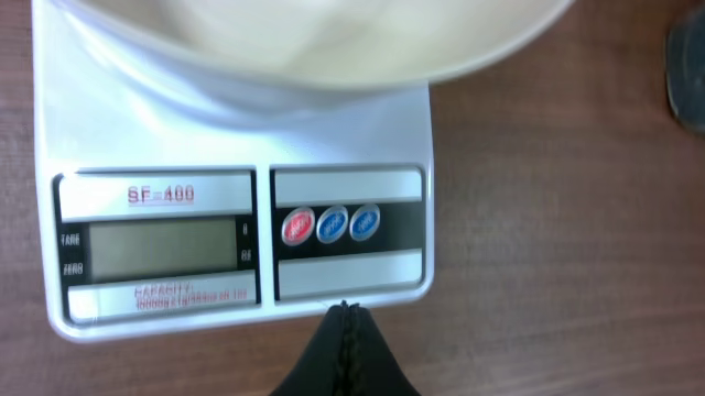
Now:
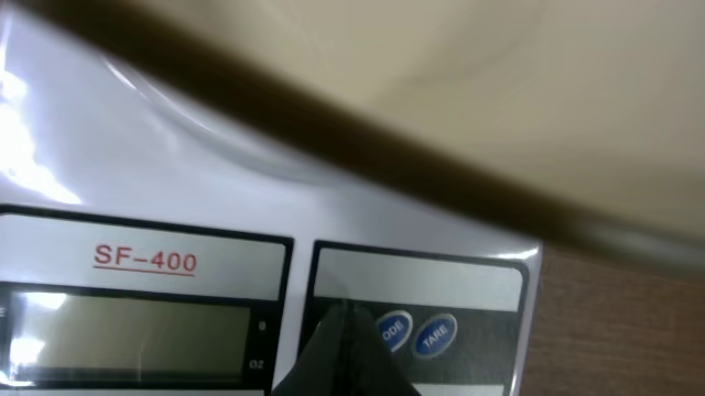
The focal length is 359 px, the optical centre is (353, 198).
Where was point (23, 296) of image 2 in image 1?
[89, 230]
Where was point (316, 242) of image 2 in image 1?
[271, 167]
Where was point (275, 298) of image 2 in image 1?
[250, 210]
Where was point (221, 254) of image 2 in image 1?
[208, 186]
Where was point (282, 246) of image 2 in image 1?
[249, 173]
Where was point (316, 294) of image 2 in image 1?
[276, 204]
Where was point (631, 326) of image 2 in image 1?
[522, 207]
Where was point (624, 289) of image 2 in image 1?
[513, 182]
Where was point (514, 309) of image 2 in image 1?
[419, 198]
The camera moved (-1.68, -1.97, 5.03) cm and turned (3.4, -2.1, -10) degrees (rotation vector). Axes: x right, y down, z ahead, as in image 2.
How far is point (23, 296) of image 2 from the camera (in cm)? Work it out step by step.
Same point in image 1: (89, 230)
Lens distortion: small
Corrected for the turn = (89, 230) rotated by (-3.4, 2.1, 10) degrees = (105, 206)
Disparity in y = 206 - 296 = -90 px
Pixels from centre = 206 - 198 = 8 px
Depth = (focal length * move down - pixels from centre * move ahead) / disparity = (359 * (-1.97) - 8 * 5.03) / (-90) = (-707.23 - 40.24) / (-90) = -747.47 / (-90) = 8.3 cm
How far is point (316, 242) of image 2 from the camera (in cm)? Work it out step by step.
Same point in image 1: (271, 167)
Lens distortion: small
Corrected for the turn = (271, 167) rotated by (-3.4, 2.1, 10) degrees = (290, 176)
Disparity in y = 176 - 242 = -66 px
Pixels from centre = 176 - 198 = -22 px
Depth = (focal length * move down - pixels from centre * move ahead) / disparity = (359 * (-1.97) - (-22) * 5.03) / (-66) = (-707.23 - (-110.66)) / (-66) = -596.57 / (-66) = 9.0 cm
